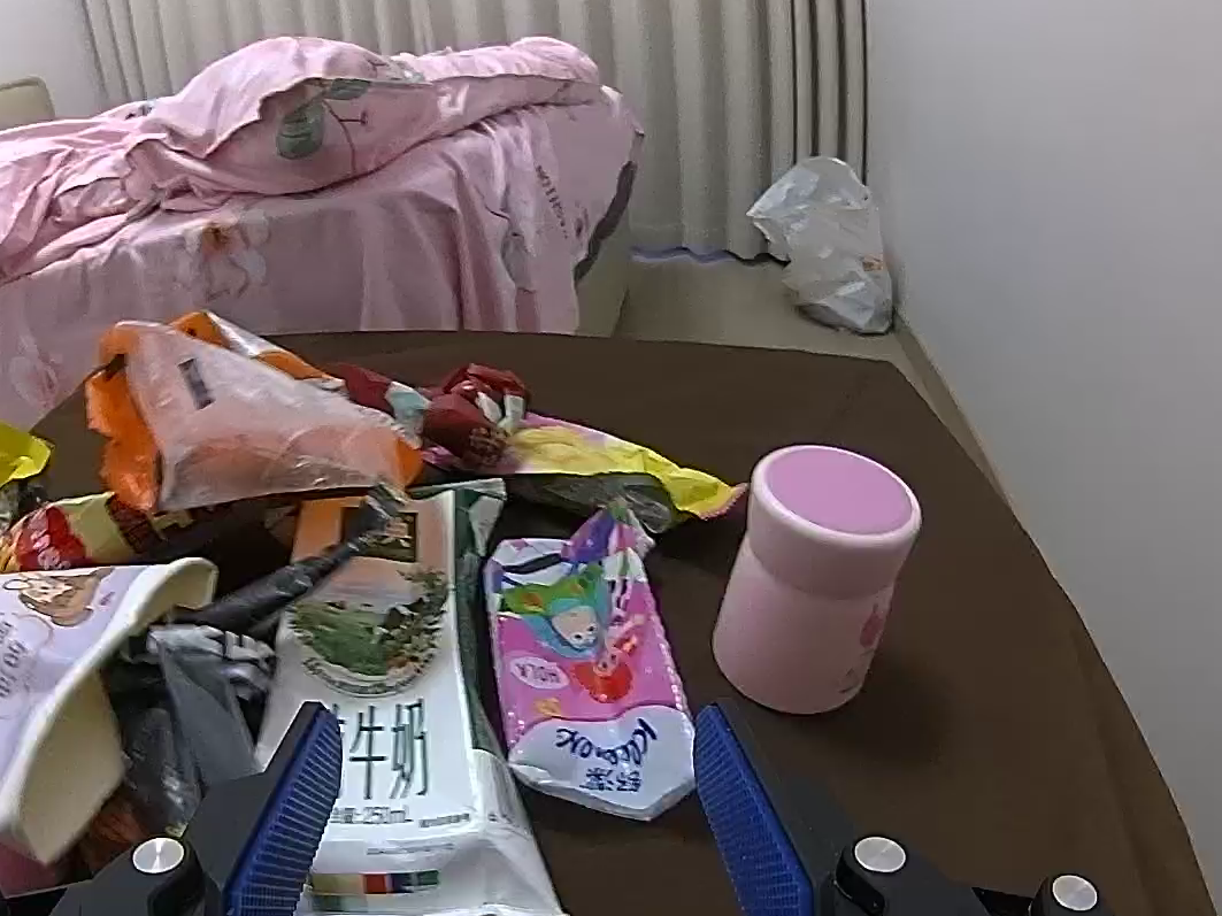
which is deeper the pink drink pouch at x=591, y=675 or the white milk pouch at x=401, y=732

pink drink pouch

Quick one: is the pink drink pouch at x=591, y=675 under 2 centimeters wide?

no

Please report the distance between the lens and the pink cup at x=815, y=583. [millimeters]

173

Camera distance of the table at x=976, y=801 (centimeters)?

16.7

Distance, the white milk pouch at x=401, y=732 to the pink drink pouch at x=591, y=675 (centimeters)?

6.8

